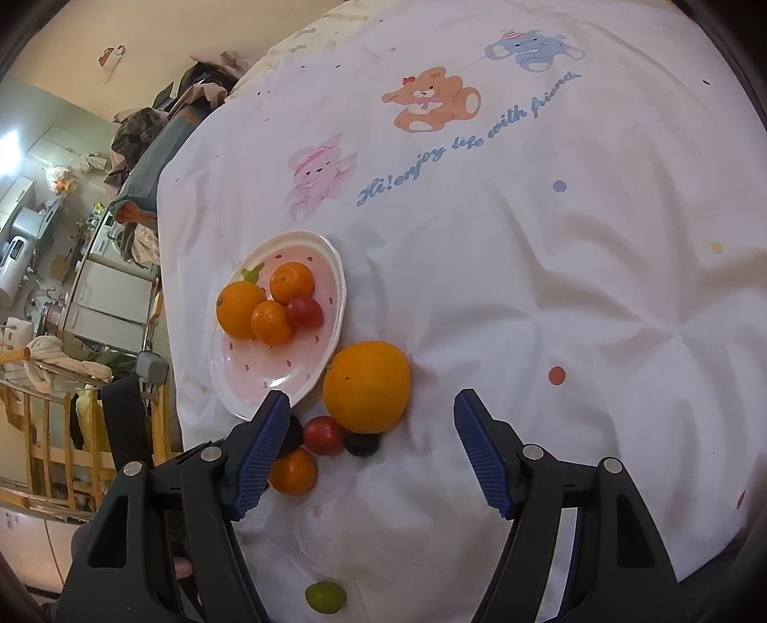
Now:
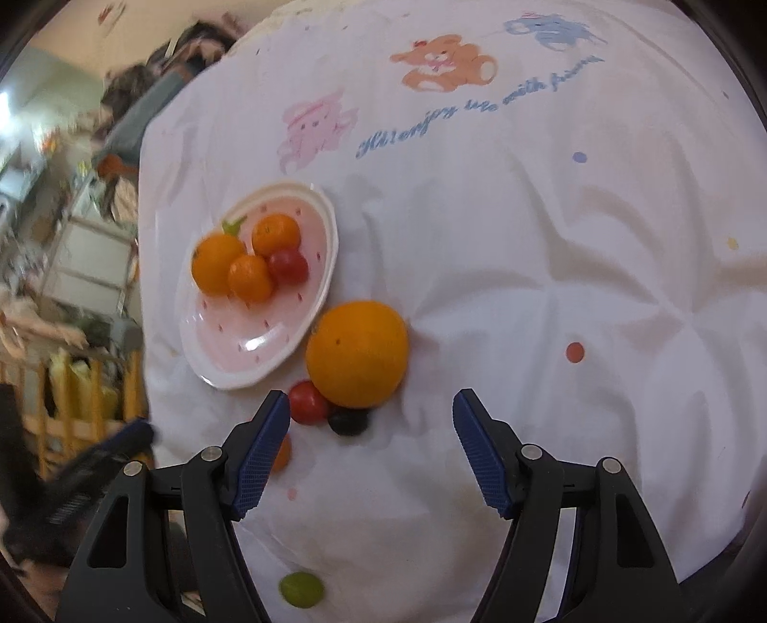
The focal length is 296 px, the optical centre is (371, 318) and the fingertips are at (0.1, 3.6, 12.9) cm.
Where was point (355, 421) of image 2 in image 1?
[368, 447]
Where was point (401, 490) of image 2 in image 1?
[409, 503]
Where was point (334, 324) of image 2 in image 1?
[343, 361]
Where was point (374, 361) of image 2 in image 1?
[379, 391]
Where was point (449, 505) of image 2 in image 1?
[452, 514]
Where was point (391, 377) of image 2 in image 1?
[395, 406]
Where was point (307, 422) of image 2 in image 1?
[327, 450]
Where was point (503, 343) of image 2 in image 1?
[493, 371]
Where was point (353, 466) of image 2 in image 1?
[367, 485]
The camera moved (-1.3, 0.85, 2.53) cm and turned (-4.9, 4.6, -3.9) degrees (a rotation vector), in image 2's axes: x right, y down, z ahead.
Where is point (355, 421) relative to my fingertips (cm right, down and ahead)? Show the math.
Same point in image 1: (368, 447)
Lens distortion: small
Without the rotation = (368, 447) rotated by (4.9, -4.6, 3.9) degrees = (337, 417)
Shift in x = 337 − 355 = -18 px
Pixels from centre = 337 − 371 = -34 px
Depth = (focal length × move right − pixels from centre × move ahead) / shift = (296 × (-1.3) − (-34) × 2.53) / (-18) = (-384.8 − (-86.02)) / (-18) = -298.78 / (-18) = 16.6 cm
Right of the camera ≈ -1.0 cm
Down from the camera ≈ 6.0 cm
From the fingertips = (right, down, depth) − fingertips = (-1.0, 6.0, 16.6) − (0.1, 3.6, 12.9) = (-1.1, 2.4, 3.7) cm
If I closed now, would that point be between the fingertips? no
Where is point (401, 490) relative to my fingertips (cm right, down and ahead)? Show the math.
Same point in image 1: (409, 503)
Lens distortion: noticeable, but triangulation still works here
Without the rotation = (409, 503) rotated by (4.9, -4.6, 3.9) degrees = (373, 470)
Shift in x = 373 − 401 = -28 px
Pixels from centre = 373 − 371 = 2 px
Depth = (focal length × move right − pixels from centre × move ahead) / shift = (296 × (-1.3) − 2 × 2.53) / (-28) = (-384.8 − 5.06) / (-28) = -389.86 / (-28) = 13.9 cm
Right of the camera ≈ 1.6 cm
Down from the camera ≈ 9.2 cm
From the fingertips = (right, down, depth) − fingertips = (1.6, 9.2, 13.9) − (0.1, 3.6, 12.9) = (1.5, 5.6, 1.0) cm
If I closed now, would that point be between the fingertips? no
